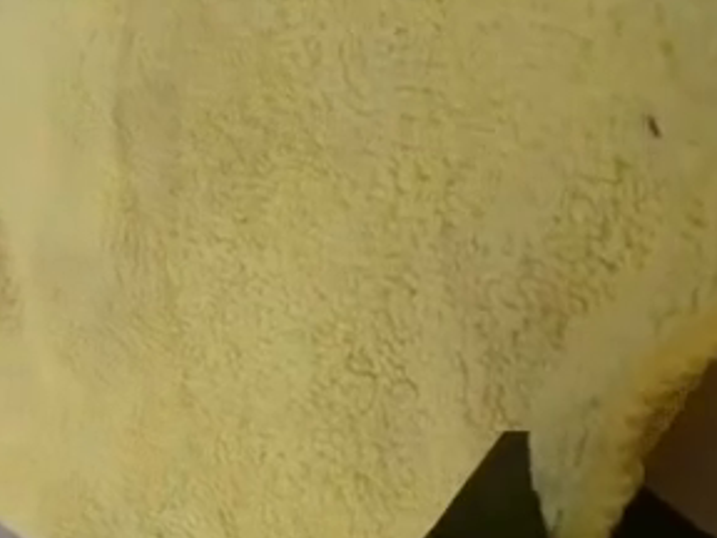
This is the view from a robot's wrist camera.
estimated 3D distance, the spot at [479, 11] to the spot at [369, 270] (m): 0.047
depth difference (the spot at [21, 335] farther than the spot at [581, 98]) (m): 0.130
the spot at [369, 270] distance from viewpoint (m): 0.145
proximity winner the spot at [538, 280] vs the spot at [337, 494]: spot at [538, 280]
